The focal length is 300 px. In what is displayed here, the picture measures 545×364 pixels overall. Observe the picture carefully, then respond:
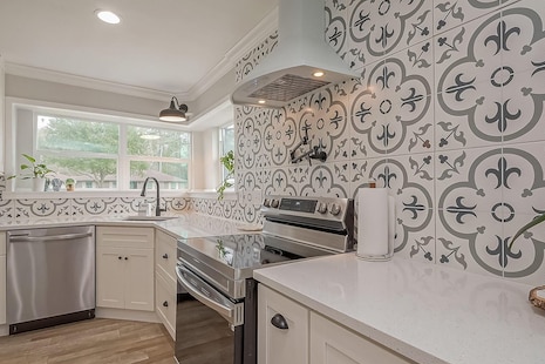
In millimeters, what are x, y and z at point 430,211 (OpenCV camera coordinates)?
(604, 115, 1108)

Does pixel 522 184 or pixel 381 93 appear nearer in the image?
pixel 522 184

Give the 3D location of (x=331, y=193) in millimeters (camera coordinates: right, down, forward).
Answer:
(316, 61, 1574)

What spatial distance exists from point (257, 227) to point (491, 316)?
1.59 meters

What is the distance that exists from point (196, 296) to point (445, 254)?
1.04 meters

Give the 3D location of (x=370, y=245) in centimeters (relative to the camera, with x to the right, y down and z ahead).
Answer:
(40, 26, 118)

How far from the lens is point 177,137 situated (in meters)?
4.06

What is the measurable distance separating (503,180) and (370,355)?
70 centimetres

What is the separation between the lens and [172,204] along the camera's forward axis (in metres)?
3.86

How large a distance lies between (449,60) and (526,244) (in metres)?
0.67

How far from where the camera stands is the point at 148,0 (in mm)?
1939

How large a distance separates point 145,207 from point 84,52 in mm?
1624

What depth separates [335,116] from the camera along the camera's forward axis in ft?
5.13

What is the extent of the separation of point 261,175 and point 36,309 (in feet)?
7.39

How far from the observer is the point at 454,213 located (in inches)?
40.8

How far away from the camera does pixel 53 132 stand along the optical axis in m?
3.31

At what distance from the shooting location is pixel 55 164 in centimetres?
330

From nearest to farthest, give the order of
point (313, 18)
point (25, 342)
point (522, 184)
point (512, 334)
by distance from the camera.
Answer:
point (512, 334) → point (522, 184) → point (313, 18) → point (25, 342)

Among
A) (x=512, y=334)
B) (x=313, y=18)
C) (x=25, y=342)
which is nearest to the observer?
(x=512, y=334)

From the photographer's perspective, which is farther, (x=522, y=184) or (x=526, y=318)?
(x=522, y=184)

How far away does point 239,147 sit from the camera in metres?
2.60

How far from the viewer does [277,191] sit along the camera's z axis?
2036 mm

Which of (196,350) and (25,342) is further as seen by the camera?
(25,342)
